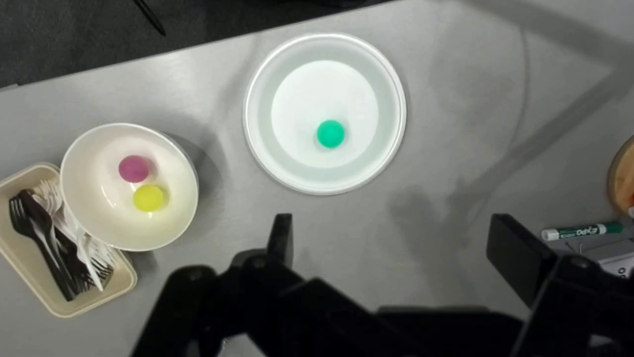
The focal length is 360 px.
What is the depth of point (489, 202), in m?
0.564
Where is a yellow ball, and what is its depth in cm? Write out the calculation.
Location: (148, 198)
Edges: (150, 184), (150, 212)
Apparent size = 212 − 184 = 28 px
Physical size ≈ 4.0 cm
Distance = focal length × physical size / apparent size = 360 × 4.0 / 28 = 51.4 cm
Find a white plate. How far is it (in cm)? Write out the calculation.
Location: (262, 159)
Edges: (242, 114), (406, 114)
Apparent size = 406 − 242 = 164 px
Physical size ≈ 22.5 cm
Distance = focal length × physical size / apparent size = 360 × 22.5 / 164 = 49.4 cm
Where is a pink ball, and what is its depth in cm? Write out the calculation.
Location: (134, 168)
Edges: (136, 155), (136, 183)
Apparent size = 183 − 155 = 28 px
Physical size ≈ 3.9 cm
Distance = focal length × physical size / apparent size = 360 × 3.9 / 28 = 50.1 cm
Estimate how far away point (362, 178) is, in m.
0.528
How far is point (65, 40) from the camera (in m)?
1.206
